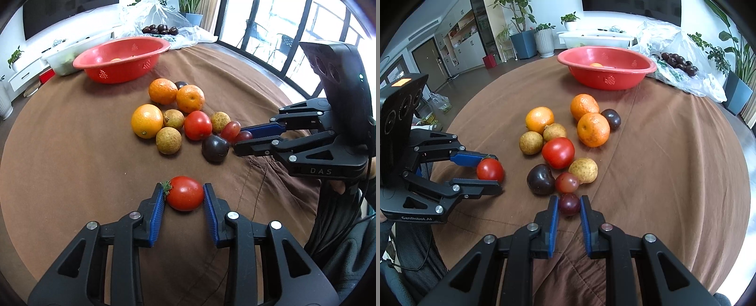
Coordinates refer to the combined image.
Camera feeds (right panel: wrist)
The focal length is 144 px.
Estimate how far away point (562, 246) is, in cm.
10.9
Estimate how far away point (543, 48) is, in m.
1.698
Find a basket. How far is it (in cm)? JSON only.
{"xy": [606, 70], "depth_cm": 17.1}
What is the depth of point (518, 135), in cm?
19.0
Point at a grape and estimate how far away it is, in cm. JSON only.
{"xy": [569, 204], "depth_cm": 10.9}
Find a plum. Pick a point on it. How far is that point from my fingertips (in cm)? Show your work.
Where the fingertips would meet: pixel (569, 202), depth ≈ 12.9 cm
Plum: pixel (541, 179), depth ≈ 12.6 cm
Ahead = object depth - fingertip depth = 12.6 - 12.9 = -0.3 cm
Right of the fingertips ≈ -2.5 cm
Down from the fingertips ≈ -2.2 cm
Straight-line distance = √(ahead² + right² + down²) = √((-0.3)² + (-2.5)² + (-2.2)²) = 3.3 cm
